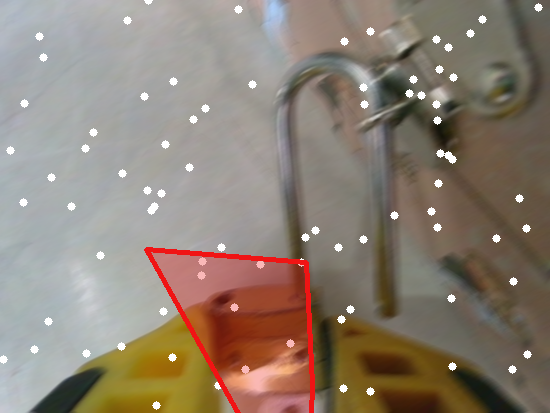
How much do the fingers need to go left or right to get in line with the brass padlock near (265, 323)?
0.3 cm left
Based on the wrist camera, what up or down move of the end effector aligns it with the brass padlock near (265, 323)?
1.0 cm up
